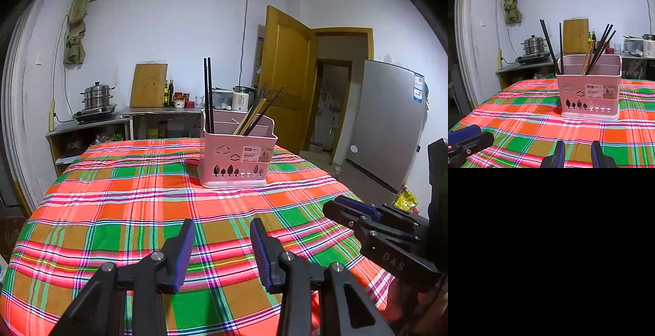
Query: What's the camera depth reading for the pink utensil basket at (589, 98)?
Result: 301 mm.
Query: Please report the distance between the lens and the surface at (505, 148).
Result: 257 mm.
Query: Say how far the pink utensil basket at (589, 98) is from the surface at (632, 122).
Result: 111 mm.
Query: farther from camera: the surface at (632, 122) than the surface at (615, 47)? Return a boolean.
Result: False
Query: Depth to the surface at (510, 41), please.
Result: 1758 mm.
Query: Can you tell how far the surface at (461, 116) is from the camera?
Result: 1958 mm.
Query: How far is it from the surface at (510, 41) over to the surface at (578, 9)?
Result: 943 mm.
